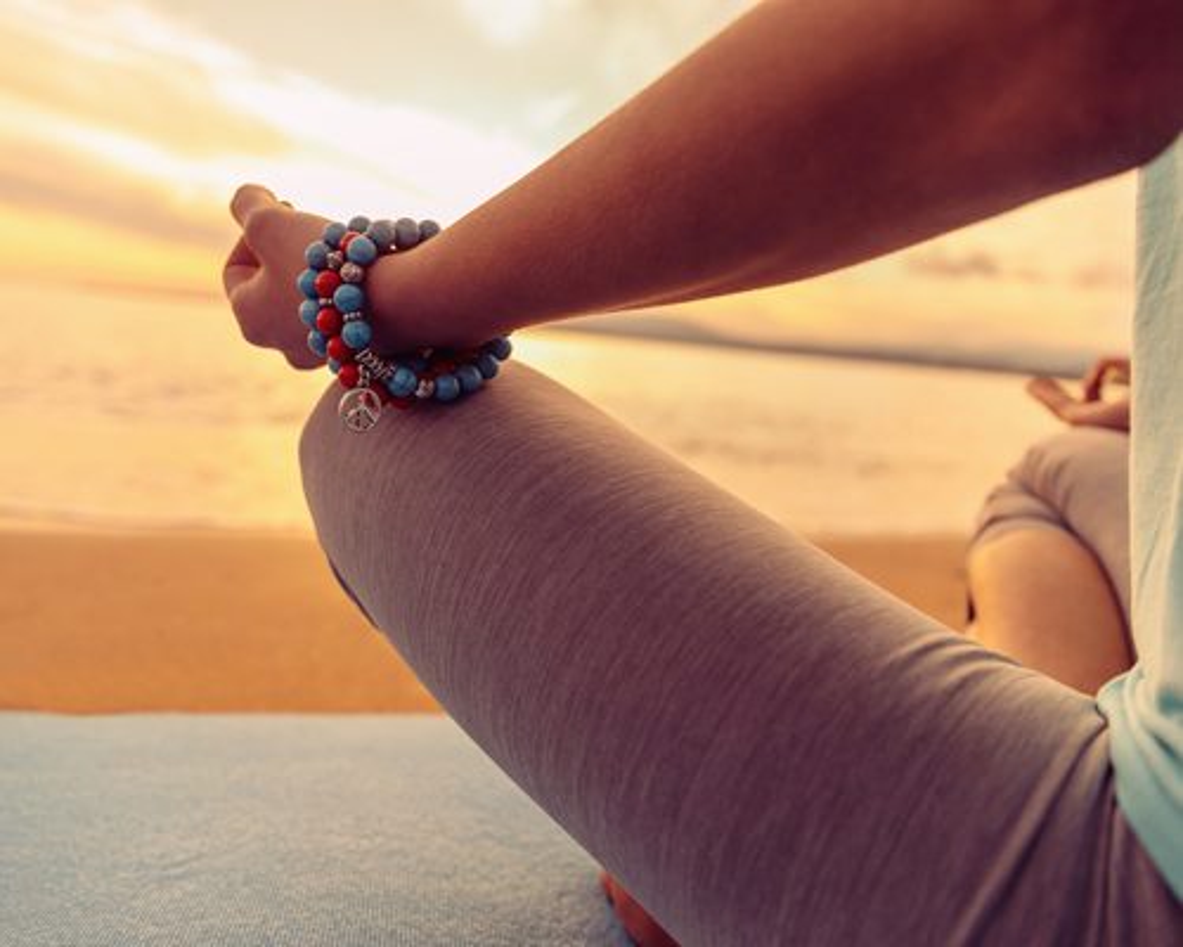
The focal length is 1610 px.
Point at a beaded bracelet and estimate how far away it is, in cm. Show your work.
Location: (356, 332)
Edges: (322, 235), (427, 398)
Size in pixels = √((427 − 322)² + (398 − 235)²) = 194 px
True size ≈ 7.0 cm
Depth = focal length × true size ÷ size in pixels = 1610 × 7.0 ÷ 194 = 58.1 cm
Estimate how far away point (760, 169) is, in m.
0.49
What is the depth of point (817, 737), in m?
0.51
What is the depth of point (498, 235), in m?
0.54
